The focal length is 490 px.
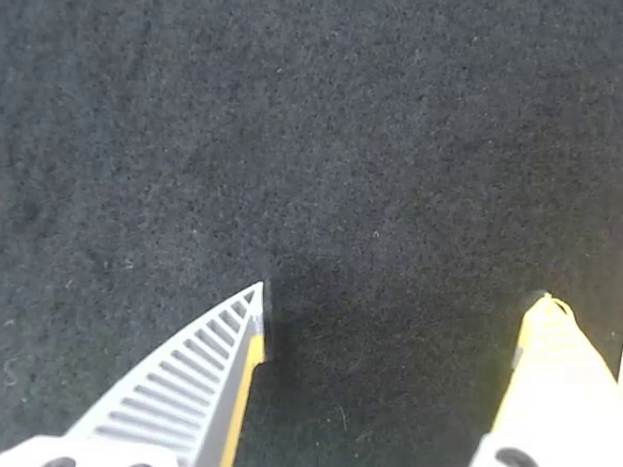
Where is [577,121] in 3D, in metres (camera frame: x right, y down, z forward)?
(0.081, -0.034, 0.152)

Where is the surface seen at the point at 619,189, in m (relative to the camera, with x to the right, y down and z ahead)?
(0.093, -0.013, 0.152)

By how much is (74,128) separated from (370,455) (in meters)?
0.123

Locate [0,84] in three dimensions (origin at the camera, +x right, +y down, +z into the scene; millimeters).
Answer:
(-87, -42, 133)

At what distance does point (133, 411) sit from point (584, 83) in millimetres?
154

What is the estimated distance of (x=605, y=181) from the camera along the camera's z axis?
0.152 m

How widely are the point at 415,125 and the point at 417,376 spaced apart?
7.3cm

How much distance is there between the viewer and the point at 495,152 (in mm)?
148

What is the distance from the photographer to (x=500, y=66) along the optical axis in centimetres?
15.0

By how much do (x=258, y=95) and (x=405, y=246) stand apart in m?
0.062

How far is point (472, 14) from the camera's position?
151mm

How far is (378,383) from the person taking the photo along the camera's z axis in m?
0.140

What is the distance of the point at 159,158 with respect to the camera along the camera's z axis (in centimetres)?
13.7

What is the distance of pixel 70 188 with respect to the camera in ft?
0.438

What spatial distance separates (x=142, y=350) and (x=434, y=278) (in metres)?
0.085

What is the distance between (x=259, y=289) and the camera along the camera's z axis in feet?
0.410

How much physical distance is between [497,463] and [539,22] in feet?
0.441

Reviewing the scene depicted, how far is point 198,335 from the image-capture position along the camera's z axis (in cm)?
10.6
